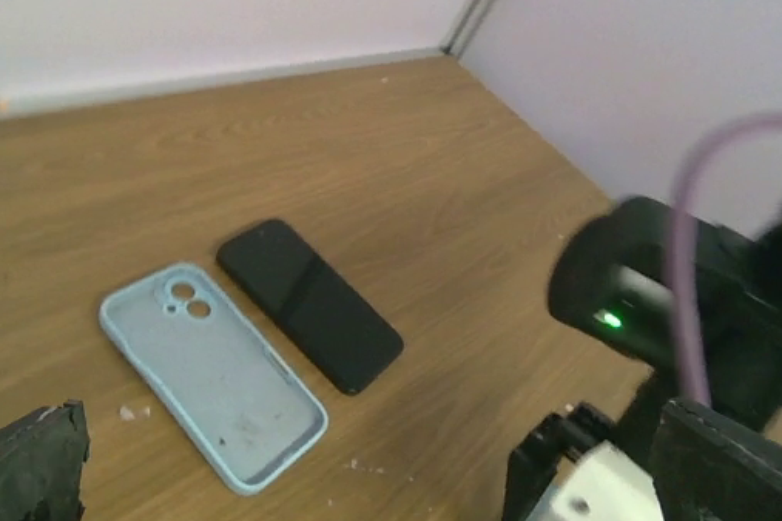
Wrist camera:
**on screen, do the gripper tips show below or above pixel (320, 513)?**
above

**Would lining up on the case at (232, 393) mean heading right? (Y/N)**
N

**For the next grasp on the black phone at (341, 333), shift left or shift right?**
left

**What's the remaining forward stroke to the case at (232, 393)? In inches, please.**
8.7 in

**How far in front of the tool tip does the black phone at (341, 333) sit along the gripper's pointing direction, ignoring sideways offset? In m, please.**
0.289 m

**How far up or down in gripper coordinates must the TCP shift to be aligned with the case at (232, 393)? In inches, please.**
7.3 in down

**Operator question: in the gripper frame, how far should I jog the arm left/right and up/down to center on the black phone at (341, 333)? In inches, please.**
0.6 in to the left and 7.4 in down

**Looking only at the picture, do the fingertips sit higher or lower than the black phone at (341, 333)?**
lower

